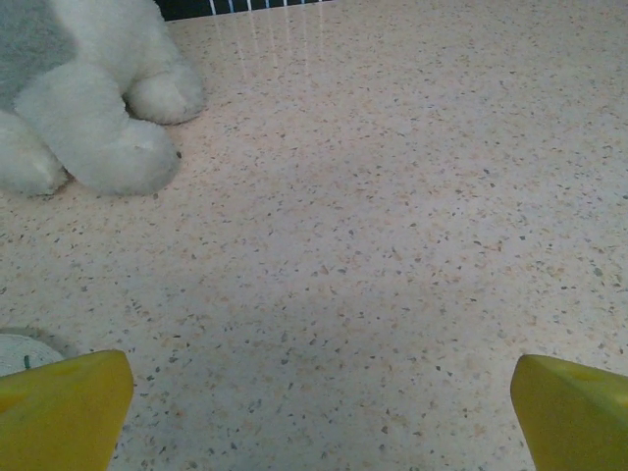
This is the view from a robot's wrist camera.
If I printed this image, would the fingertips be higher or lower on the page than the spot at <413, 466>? higher
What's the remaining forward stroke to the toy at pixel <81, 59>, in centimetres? 14.9 centimetres
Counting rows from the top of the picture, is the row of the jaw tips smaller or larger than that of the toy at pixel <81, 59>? larger
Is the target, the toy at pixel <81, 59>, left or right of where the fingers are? left
